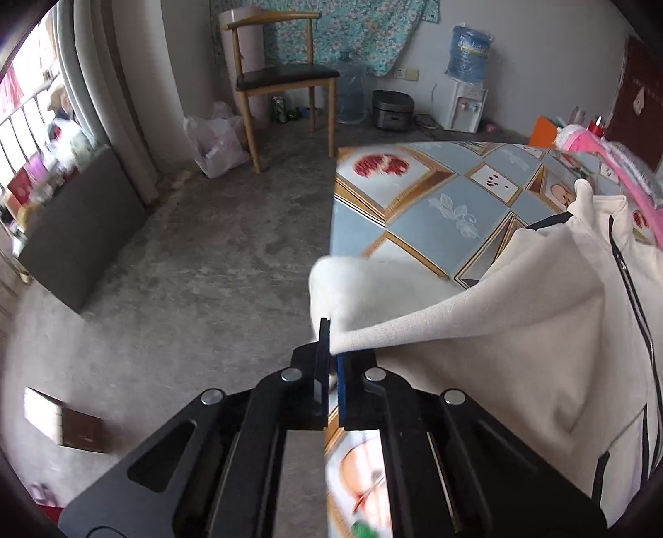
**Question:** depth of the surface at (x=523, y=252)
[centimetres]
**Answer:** 10.8 centimetres

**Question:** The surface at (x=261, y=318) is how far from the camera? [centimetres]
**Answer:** 65.7 centimetres

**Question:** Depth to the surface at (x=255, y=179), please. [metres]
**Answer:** 1.019 metres

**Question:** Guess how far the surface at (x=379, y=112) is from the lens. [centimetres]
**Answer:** 121.3 centimetres

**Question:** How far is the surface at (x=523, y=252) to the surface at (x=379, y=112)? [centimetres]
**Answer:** 138.9 centimetres

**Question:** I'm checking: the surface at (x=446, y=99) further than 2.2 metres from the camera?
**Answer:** no

